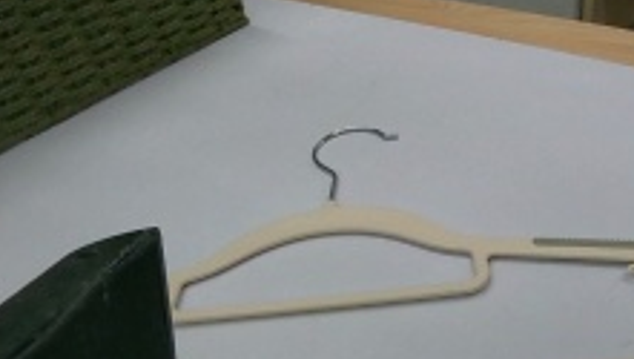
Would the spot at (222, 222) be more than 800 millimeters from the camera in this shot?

No.

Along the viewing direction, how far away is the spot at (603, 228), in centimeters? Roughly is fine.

~28 centimeters.

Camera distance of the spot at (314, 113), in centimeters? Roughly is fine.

~43 centimeters.

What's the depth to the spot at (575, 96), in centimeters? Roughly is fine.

~38 centimeters.

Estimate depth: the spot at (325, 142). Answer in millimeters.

~397 millimeters.

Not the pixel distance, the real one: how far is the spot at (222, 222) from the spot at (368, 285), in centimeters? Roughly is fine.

~10 centimeters.

